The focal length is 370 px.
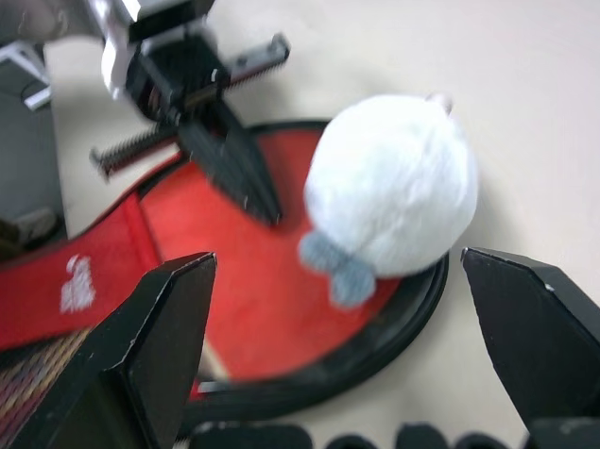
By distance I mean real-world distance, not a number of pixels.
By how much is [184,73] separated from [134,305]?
0.502 ft

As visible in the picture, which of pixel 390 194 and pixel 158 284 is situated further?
pixel 390 194

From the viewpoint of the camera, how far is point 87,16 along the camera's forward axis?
0.693ft

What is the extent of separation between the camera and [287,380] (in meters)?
0.170

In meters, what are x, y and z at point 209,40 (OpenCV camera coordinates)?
(-0.049, -0.101, 0.199)

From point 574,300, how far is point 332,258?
3.80 inches

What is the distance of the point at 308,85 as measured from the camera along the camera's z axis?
29.4cm

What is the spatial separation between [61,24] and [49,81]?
108 mm

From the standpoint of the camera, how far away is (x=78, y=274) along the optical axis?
0.196 meters

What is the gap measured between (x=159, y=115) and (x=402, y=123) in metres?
0.137

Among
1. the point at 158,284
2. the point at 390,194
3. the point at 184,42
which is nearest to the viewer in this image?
the point at 158,284

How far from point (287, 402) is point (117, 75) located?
0.192 meters

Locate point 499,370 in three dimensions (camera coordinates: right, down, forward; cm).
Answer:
(4.6, 3.4, 8.5)

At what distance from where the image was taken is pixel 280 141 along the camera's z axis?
0.811 feet

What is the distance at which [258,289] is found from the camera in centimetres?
19.6

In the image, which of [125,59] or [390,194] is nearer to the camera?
[390,194]

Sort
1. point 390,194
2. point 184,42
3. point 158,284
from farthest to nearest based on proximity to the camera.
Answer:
point 184,42 > point 390,194 > point 158,284

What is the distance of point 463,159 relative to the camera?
0.502 feet

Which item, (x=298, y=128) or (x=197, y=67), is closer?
(x=197, y=67)

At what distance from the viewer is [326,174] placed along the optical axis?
0.511 feet

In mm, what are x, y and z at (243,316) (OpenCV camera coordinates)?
(-29, 48, 189)

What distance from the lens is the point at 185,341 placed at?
0.255 feet
